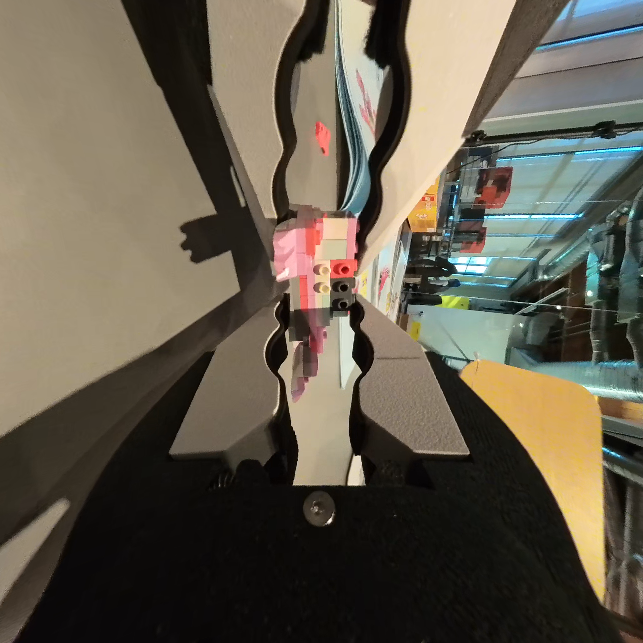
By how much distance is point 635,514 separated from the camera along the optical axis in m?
2.37

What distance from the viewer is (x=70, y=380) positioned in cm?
7.6

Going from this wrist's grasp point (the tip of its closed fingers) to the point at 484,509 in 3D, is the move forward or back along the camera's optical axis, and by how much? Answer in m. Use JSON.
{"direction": "back", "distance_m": 0.100}

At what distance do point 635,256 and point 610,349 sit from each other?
4.012 ft

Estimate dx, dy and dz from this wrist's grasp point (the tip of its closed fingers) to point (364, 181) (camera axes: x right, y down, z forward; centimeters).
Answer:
(3.6, -10.1, 6.8)

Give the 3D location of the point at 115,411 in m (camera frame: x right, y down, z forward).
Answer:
(-0.068, 0.030, 0.089)

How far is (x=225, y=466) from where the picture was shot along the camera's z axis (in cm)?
6.3

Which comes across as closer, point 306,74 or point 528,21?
point 528,21

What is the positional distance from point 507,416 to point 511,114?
342.5 cm

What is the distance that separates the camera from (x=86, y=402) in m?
0.08

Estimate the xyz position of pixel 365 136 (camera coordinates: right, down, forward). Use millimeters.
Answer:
(35, -147, 214)

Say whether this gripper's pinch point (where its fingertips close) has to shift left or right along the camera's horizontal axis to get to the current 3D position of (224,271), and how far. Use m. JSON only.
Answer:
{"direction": "left", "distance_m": 0.044}

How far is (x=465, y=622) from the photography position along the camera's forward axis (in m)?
0.04

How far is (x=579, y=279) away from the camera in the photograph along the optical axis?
4.54 metres

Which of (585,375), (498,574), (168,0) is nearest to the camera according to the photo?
(498,574)

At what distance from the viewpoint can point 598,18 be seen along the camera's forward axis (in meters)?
2.21

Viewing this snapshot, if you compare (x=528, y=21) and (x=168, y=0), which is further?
(x=168, y=0)

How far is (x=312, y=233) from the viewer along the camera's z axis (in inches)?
3.80

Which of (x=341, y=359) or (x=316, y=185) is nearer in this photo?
(x=316, y=185)

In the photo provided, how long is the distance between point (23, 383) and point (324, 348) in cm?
20.2

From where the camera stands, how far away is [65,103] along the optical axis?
0.220 ft

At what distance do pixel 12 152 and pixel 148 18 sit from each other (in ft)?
0.20

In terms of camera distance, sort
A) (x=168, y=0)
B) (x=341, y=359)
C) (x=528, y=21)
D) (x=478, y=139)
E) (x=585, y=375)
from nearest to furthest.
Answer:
(x=528, y=21) → (x=168, y=0) → (x=341, y=359) → (x=478, y=139) → (x=585, y=375)

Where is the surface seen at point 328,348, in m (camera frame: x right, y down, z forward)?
(0.007, 0.026, 0.265)

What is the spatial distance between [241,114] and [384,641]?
119mm

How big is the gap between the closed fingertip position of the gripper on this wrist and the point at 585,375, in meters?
5.06
